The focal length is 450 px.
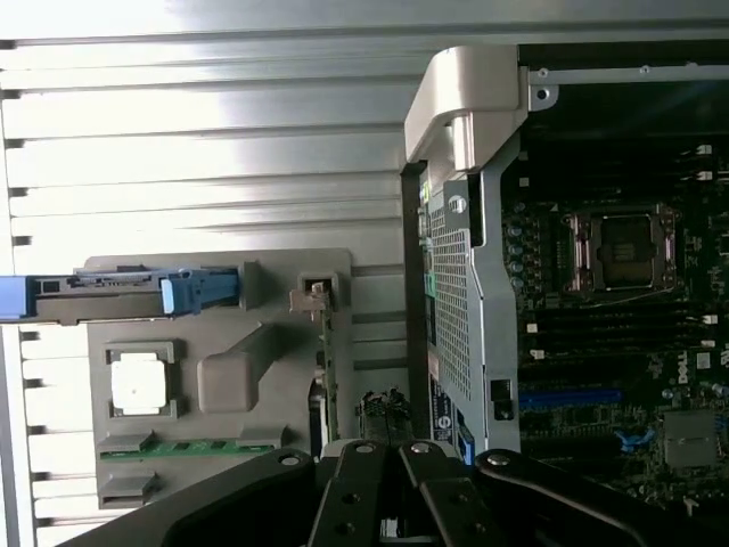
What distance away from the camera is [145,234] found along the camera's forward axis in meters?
0.37

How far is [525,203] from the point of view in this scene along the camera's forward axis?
358 millimetres

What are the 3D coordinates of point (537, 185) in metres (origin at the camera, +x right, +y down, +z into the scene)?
(0.138, -0.075, 0.356)

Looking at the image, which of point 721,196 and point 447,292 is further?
point 721,196

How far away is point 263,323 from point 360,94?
20.6 cm

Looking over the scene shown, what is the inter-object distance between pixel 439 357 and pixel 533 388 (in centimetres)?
10.2

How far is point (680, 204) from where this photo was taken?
14.33 inches

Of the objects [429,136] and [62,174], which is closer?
[429,136]

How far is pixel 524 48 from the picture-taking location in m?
0.21

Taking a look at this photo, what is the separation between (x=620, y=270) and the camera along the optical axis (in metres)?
0.36

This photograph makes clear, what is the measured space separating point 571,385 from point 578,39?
287 millimetres

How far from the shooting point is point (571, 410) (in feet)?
1.21

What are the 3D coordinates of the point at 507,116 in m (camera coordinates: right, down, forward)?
(0.068, -0.076, 0.210)

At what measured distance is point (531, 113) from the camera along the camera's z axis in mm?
214

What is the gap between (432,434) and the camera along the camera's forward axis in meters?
0.36

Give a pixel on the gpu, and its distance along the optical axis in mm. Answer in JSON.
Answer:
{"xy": [326, 353], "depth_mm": 295}

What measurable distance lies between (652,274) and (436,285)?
0.19 m
